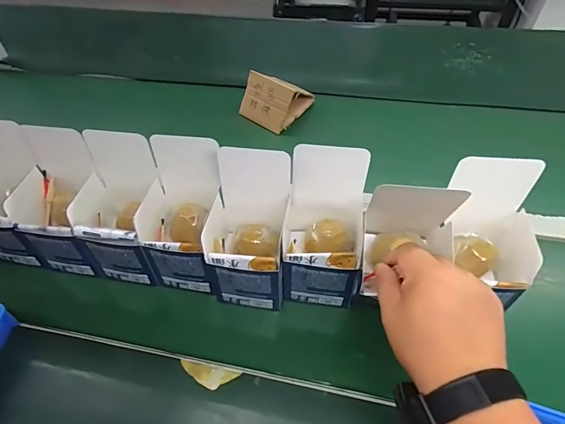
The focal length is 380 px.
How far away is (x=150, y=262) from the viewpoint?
0.462 m

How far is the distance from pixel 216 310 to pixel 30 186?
0.921 ft

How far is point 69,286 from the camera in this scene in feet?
1.676

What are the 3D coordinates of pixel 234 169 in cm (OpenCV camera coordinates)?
(-5.5, -4.8, 43.1)

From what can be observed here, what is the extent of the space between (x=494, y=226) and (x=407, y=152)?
39.6 cm

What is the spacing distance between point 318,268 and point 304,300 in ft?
0.245

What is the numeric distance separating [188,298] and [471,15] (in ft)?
7.917

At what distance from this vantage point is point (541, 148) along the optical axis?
1.164 metres

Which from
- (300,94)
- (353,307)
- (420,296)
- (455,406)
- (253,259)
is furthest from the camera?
(300,94)

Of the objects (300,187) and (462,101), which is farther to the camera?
(462,101)

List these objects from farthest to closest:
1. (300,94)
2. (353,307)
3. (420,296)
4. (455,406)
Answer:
1. (300,94)
2. (353,307)
3. (420,296)
4. (455,406)

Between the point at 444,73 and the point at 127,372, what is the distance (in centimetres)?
80.0

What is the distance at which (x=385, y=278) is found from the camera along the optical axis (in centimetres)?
36.7

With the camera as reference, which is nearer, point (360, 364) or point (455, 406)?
point (455, 406)

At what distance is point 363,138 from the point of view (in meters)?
0.812

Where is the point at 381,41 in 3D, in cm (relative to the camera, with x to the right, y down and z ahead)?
(23.4, -40.8, 93.4)

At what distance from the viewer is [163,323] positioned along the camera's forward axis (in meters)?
0.499

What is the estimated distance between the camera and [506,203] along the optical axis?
1.403 feet

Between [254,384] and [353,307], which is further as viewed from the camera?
[353,307]

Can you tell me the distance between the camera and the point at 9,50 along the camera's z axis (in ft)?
2.919

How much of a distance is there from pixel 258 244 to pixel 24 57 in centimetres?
89.8

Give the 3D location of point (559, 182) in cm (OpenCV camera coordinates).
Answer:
(81.3, -8.7, 118.3)

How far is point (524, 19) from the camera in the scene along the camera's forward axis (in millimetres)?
1902
